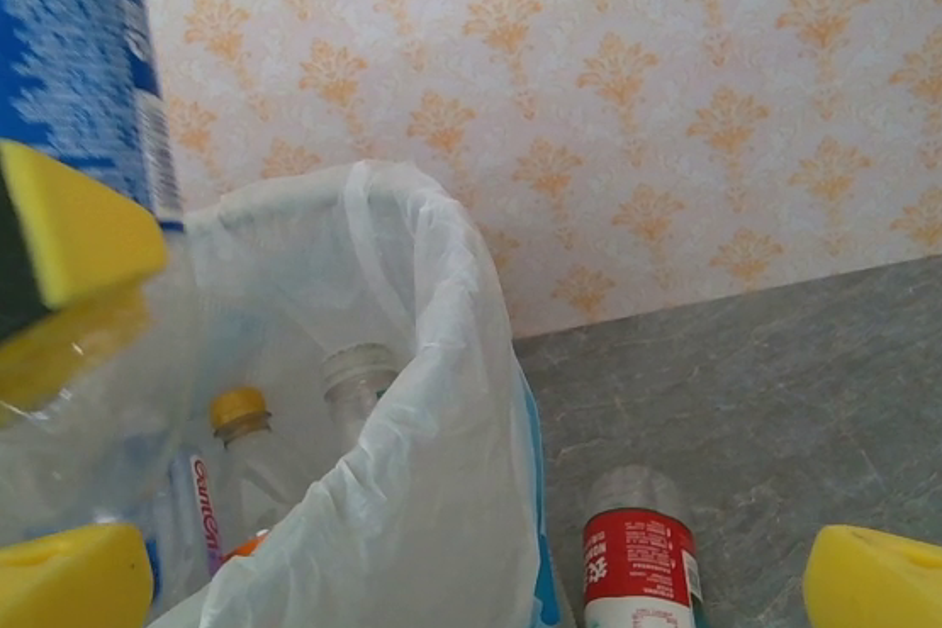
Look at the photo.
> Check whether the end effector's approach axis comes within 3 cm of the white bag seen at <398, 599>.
no
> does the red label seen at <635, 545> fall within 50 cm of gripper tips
yes
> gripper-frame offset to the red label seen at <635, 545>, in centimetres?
The gripper should go 8.6 cm right, 19.9 cm down and 19.6 cm forward.
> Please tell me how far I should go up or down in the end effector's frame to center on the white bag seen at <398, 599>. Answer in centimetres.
The up/down move of the end effector in its own frame that lines it up with the white bag seen at <398, 599> is 5.9 cm down.
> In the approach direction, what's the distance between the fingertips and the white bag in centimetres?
Close to 4.2 cm.
